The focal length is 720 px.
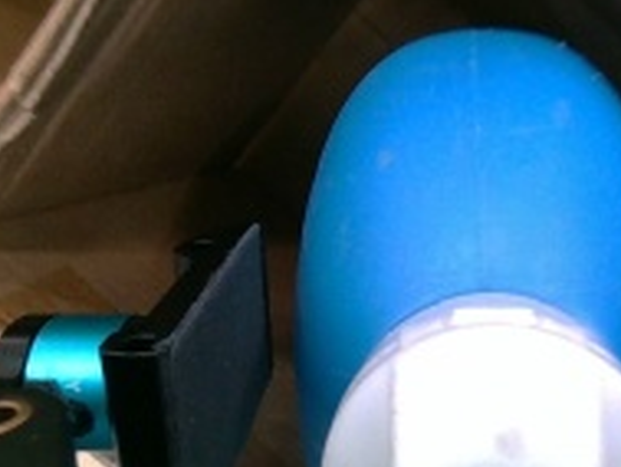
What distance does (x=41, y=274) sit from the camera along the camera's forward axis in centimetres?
12.3

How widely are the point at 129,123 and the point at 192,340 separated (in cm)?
7.9

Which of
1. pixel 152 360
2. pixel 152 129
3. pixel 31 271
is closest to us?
pixel 152 360

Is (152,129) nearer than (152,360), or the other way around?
(152,360)

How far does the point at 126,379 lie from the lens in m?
0.073

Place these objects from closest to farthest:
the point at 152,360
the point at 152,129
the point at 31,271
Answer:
the point at 152,360 < the point at 31,271 < the point at 152,129

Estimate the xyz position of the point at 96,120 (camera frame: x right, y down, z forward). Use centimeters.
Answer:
(-3.7, -2.0, 13.2)

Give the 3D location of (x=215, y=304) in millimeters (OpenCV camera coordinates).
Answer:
(-11, 8, 87)

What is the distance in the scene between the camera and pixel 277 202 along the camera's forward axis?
262mm

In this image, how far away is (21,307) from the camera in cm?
11.3

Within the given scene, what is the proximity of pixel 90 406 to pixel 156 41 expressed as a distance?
0.233 ft

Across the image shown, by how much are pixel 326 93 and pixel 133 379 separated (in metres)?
0.193

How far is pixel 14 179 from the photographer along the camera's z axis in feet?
0.395

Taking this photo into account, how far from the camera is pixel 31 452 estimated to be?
65 millimetres

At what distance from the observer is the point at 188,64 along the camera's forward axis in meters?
0.151

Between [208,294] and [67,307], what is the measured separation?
0.046m

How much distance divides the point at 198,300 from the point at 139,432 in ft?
0.051

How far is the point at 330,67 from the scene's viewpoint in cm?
25.2

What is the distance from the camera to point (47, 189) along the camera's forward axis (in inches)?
5.31

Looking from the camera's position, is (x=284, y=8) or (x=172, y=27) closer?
(x=172, y=27)

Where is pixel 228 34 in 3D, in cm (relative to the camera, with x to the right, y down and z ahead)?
(-1.7, -4.3, 15.9)

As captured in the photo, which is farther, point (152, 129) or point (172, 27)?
point (152, 129)
